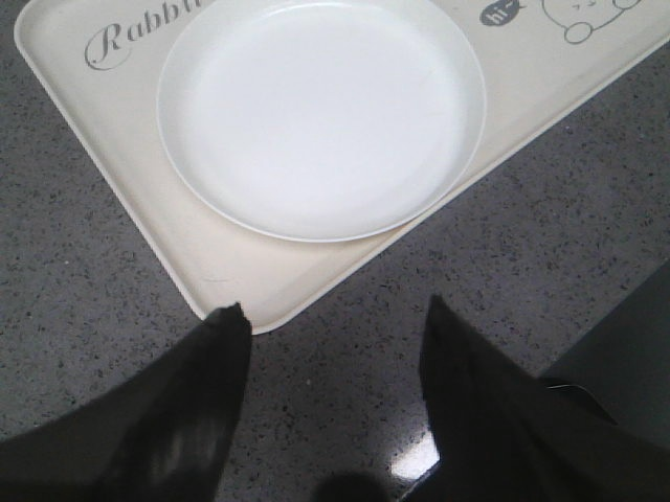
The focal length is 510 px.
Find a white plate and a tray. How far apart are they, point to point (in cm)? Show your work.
White plate: at (319, 120), depth: about 30.9 cm
Tray: at (96, 52), depth: about 33.2 cm
Gap in the image plane: about 15.1 cm
Depth gap = 33.2 - 30.9 = 2.3 cm
Total distance = sqrt(gap in the image plane^2 + depth gap^2) = sqrt(15.1^2 + 2.3^2) = 15.3 cm
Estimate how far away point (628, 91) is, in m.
0.320
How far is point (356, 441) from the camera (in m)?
0.243
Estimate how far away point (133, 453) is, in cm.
7.0
